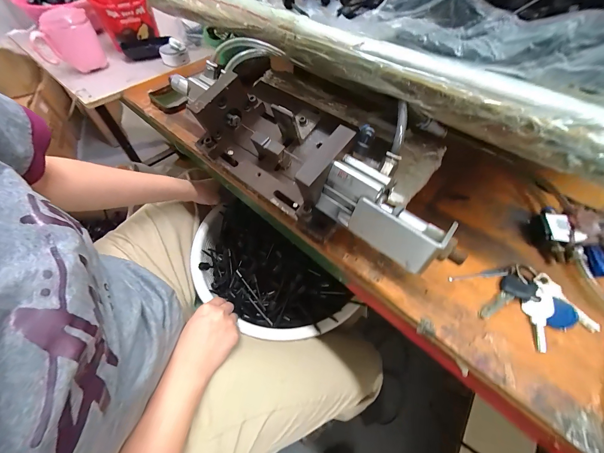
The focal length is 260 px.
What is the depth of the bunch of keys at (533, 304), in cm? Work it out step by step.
Endpoints: (449, 277), (599, 331)
Real span ≈ 15.9 cm
Span in pixels = √((599 − 449)² + (331 − 277)²) = 159 px
Distance = focal length × real span / span in pixels = 260 × 15.9 / 159 = 26.0 cm
